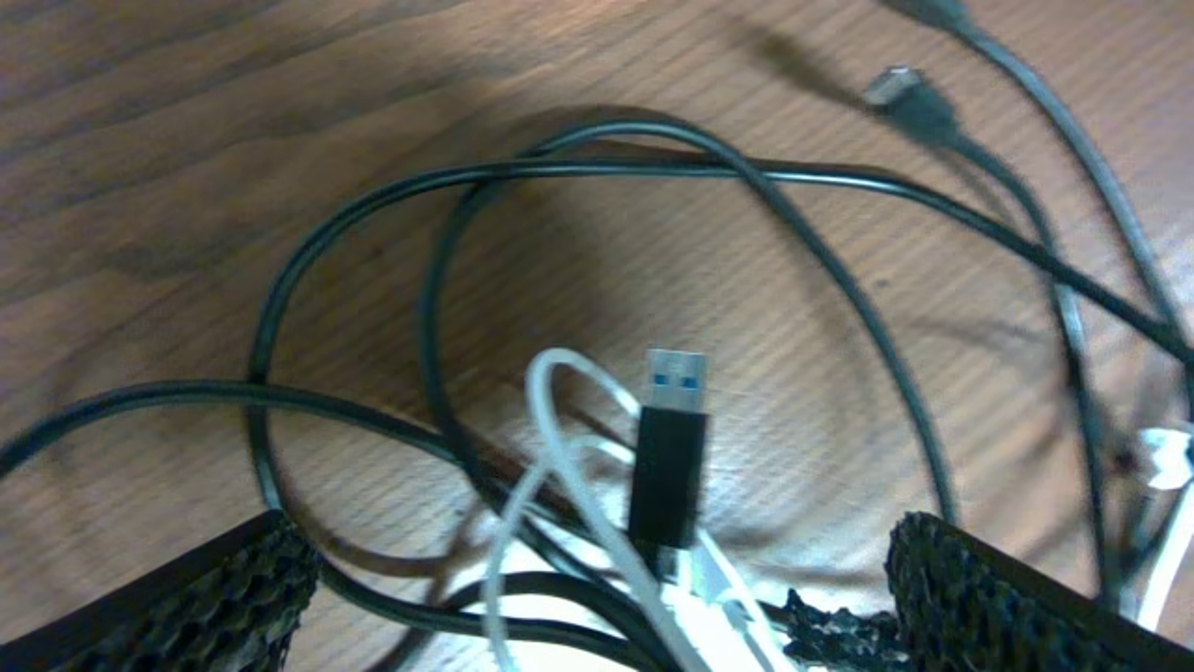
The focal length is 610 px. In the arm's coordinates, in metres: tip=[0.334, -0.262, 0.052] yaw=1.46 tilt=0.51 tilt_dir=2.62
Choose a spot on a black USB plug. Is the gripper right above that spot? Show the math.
Black USB plug: pixel (668, 456)
Spot straight below the gripper: (551, 479)
Gap right in the image: about 0.020 m
Gap up in the image: about 0.010 m
Image right, in the arm's axes = (cos(yaw), sin(yaw)) = (cos(1.46), sin(1.46)) = (0.111, 0.994)
Image up, in the arm's axes = (-sin(yaw), cos(yaw)) = (-0.994, 0.111)
Move = gap right * image right + gap up * image up = 0.020 * (0.111, 0.994) + 0.010 * (-0.994, 0.111) = (-0.008, 0.021) m
Target = tip + move = (0.334, -0.262) + (-0.008, 0.021) = (0.326, -0.241) m
Length of the move = sqrt((-0.008)^2 + 0.021^2) = 0.022 m
Lined up (within 0.02 m)? 0.022 >= 0.02, so no
